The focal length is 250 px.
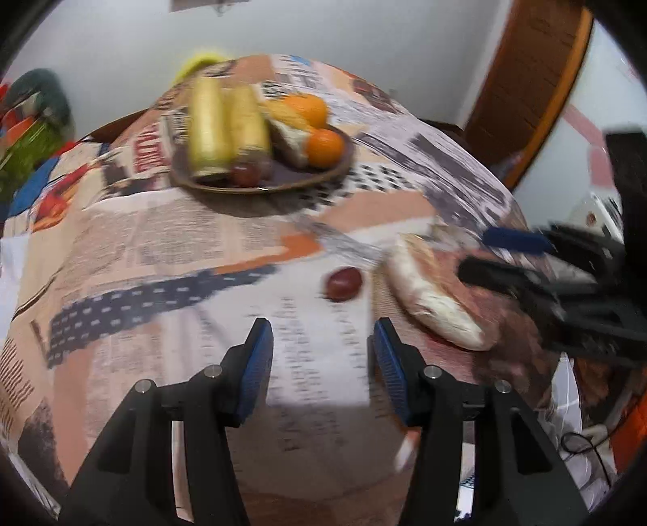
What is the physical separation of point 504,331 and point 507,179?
4.479 ft

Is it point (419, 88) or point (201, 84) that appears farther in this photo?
point (419, 88)

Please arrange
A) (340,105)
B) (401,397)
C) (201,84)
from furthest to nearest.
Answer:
(340,105), (201,84), (401,397)

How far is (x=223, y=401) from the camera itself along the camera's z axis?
0.214 feet

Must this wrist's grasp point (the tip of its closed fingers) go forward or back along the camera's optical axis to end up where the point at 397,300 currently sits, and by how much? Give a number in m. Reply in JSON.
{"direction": "forward", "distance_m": 0.025}

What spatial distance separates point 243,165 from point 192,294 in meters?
0.107

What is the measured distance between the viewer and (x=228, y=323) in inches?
5.19

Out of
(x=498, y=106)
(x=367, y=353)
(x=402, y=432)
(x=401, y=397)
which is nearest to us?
(x=401, y=397)

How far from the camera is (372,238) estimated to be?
0.188 m

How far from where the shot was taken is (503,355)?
13.1cm

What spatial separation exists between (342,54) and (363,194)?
1.520 meters

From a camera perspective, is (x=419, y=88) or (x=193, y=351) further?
(x=419, y=88)

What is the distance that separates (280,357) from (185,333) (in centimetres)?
5.7

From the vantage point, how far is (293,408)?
0.107m

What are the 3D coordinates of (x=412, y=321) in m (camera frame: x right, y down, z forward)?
(0.055, 0.038, 0.147)

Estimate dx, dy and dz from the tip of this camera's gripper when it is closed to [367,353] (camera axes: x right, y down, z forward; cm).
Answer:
(2.5, 1.7, 0.2)

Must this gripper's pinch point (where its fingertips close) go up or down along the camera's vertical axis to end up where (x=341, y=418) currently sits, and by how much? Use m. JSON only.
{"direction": "down", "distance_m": 0.043}

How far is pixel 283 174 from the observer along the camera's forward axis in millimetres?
216

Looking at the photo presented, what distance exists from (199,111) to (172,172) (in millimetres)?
60

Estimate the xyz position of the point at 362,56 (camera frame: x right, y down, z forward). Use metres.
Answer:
(0.242, -1.300, 1.174)

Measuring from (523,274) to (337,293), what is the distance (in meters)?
0.107

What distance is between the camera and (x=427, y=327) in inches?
5.67

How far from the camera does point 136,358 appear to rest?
0.341 ft

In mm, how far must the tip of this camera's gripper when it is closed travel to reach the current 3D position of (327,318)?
13

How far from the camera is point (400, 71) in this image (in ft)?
4.343

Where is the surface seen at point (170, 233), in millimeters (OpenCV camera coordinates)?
(-116, -21, 161)

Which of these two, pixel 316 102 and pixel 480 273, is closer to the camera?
pixel 480 273
